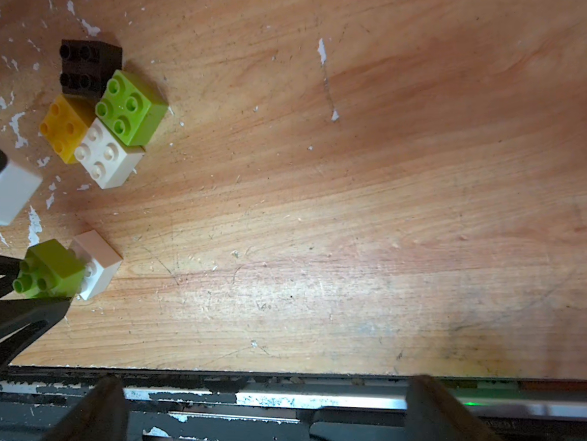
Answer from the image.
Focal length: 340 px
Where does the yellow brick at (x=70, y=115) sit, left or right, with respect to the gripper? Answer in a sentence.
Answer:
In the photo, the yellow brick at (x=70, y=115) is found to the left of the gripper.
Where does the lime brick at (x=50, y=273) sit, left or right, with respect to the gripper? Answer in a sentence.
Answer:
In the photo, the lime brick at (x=50, y=273) is found to the left of the gripper.
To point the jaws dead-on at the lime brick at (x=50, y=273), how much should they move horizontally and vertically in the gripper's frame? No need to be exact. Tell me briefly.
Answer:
You'd move 14 centimetres left and 5 centimetres down.
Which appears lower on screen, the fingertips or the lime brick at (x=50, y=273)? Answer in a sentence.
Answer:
The fingertips are lower in the camera image.
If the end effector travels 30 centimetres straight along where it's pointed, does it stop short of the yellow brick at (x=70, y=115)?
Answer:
no
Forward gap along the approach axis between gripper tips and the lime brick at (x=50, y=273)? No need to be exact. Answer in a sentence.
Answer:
The gripper's remaining advance to be level with the lime brick at (x=50, y=273) is 11 centimetres.
